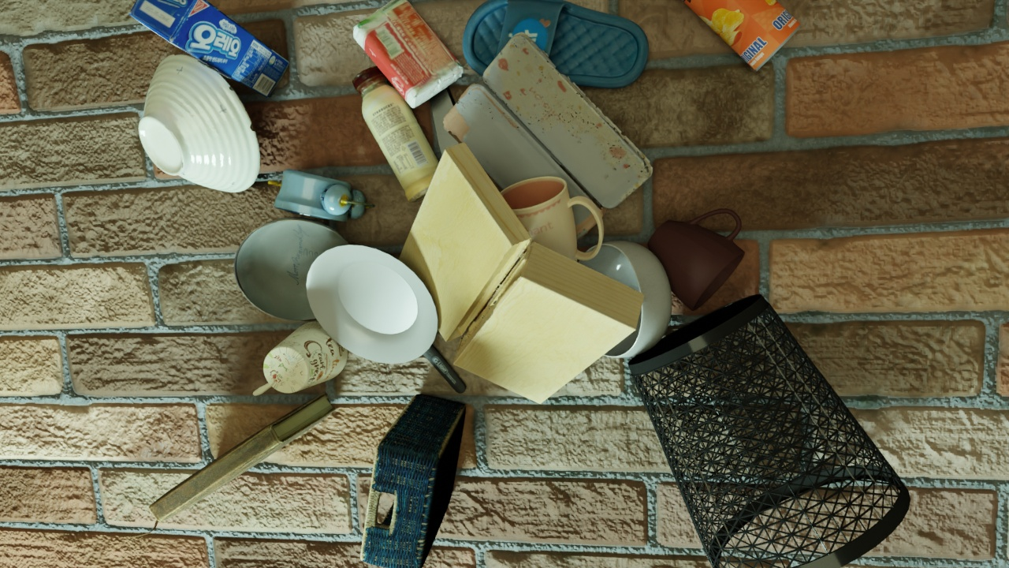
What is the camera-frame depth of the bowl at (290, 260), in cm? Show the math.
Opposite edges: (310, 220), (268, 314)
Real span across the view ≈ 12.9 cm
Apparent span = √((310 - 268)² + (314 - 220)²) = 103 px
Focal length ≈ 720 px
Distance from the camera = focal length × real span / apparent span = 720 × 12.9 / 103 = 90.2 cm
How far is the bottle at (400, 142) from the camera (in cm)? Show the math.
Opposite edges: (361, 71), (427, 189)
Real span across the view ≈ 16.3 cm
Apparent span = √((427 - 361)² + (189 - 71)²) = 135 px
Distance from the camera = focal length × real span / apparent span = 720 × 16.3 / 135 = 86.9 cm
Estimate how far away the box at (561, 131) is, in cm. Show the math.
Opposite edges: (489, 64), (623, 202)
Real span across the view ≈ 22.0 cm
Apparent span = √((623 - 489)² + (202 - 64)²) = 192 px
Distance from the camera = focal length × real span / apparent span = 720 × 22.0 / 192 = 82.5 cm
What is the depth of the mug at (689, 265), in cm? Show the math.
Opposite edges: (661, 265), (741, 221)
Real span across the view ≈ 10.3 cm
Apparent span = √((741 - 661)² + (265 - 221)²) = 91 px
Distance from the camera = focal length × real span / apparent span = 720 × 10.3 / 91 = 81.5 cm
